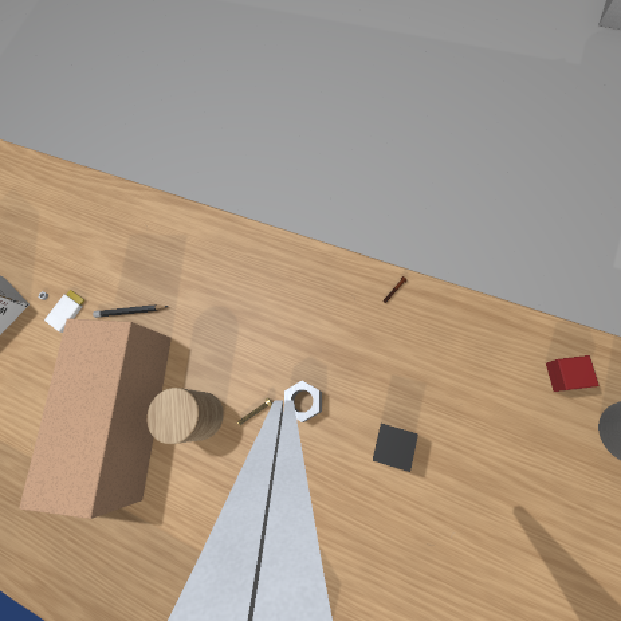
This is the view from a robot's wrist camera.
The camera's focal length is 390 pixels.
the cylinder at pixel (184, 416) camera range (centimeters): 38.7
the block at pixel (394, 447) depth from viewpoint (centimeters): 37.9
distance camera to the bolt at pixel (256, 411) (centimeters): 43.9
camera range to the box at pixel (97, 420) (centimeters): 38.3
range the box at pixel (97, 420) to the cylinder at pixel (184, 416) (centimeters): 8.4
